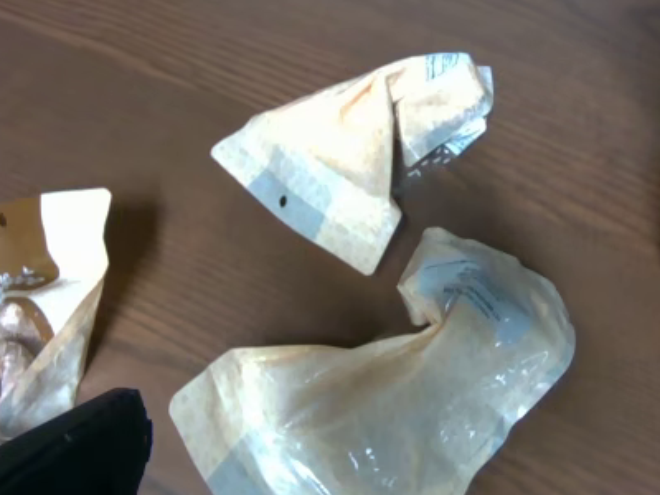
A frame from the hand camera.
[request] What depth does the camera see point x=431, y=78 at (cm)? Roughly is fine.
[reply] 36 centimeters
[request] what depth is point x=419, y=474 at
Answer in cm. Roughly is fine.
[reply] 27 centimeters
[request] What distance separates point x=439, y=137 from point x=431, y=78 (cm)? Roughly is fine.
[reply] 4 centimeters
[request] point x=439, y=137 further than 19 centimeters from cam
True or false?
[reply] True
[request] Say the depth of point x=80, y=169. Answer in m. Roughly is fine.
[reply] 0.39 meters
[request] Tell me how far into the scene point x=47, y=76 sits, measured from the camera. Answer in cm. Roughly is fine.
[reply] 43 centimeters
